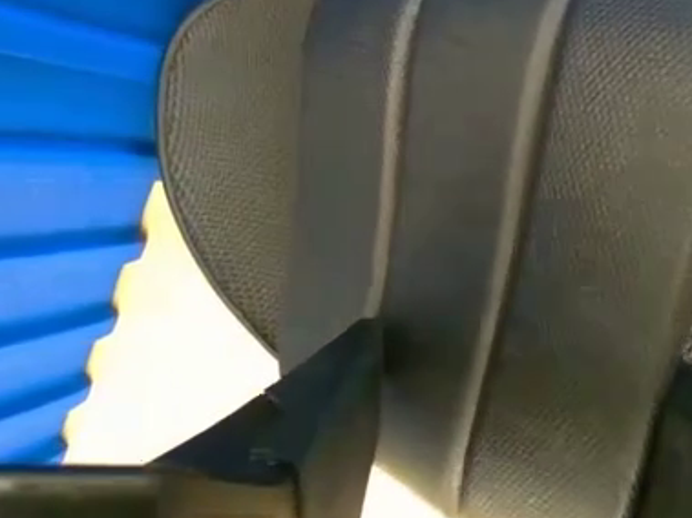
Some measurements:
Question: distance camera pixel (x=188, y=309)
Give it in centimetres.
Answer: ~21.2 cm.

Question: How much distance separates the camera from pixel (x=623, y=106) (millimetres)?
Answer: ~74 mm.

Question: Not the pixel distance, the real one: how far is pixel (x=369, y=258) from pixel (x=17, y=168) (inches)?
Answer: ~4.0 in.

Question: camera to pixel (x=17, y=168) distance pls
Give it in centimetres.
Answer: ~15.6 cm.

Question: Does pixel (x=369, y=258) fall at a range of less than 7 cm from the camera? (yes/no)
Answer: No.

